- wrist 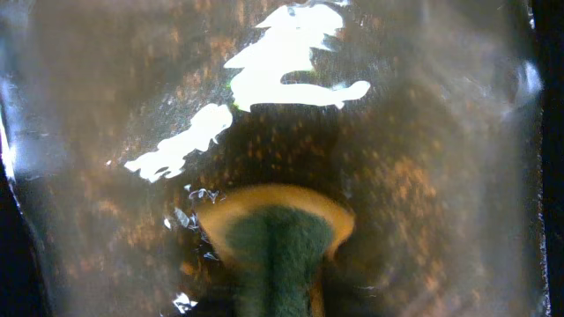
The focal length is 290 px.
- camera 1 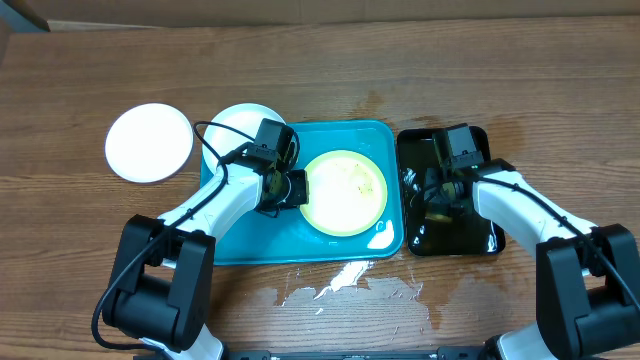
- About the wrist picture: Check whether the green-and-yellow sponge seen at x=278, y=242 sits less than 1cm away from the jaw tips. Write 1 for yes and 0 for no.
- 0
